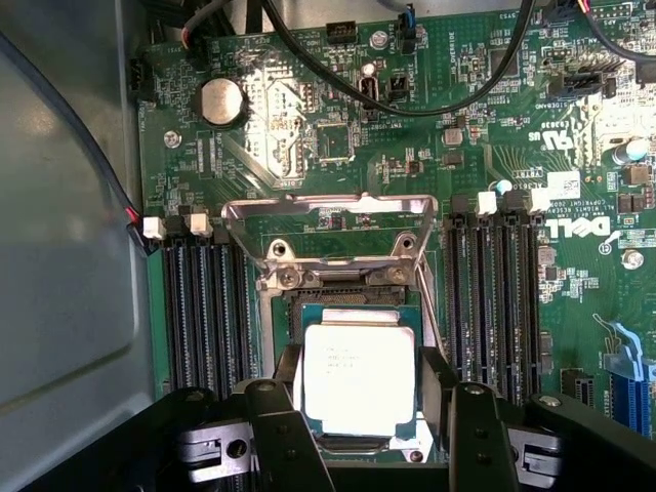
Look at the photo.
The cpu @ x=359, y=378 is at a depth of 14.4cm.
Between pixel x=334, y=398 and pixel x=258, y=221, the greater distance from the camera belongs to pixel x=258, y=221.
distance from the open socket @ x=347, y=299 to the cpu @ x=359, y=378 is roughly 3.8cm
From where the picture was taken, the open socket @ x=347, y=299 is about 17.2cm away.
